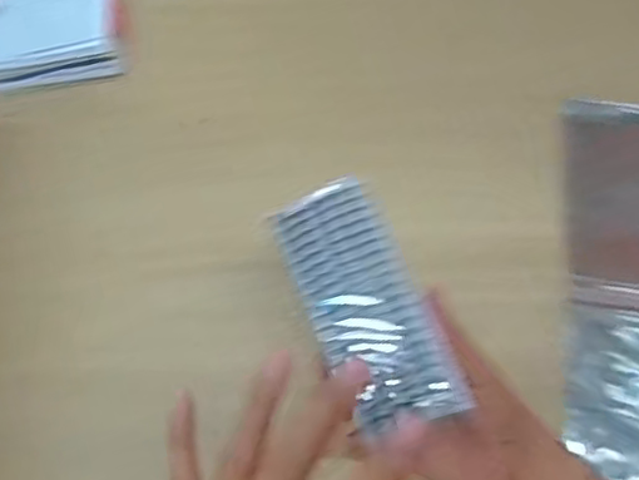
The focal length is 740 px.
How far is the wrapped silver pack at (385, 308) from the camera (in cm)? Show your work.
Endpoints: (313, 192), (428, 421)
Physical size ≈ 13.4 cm
Size in the image = sqrt((428 - 313)^2 + (421 - 192)^2) = 256 px
Depth = focal length * physical size / size in the image = 740 * 13.4 / 256 = 38.7 cm
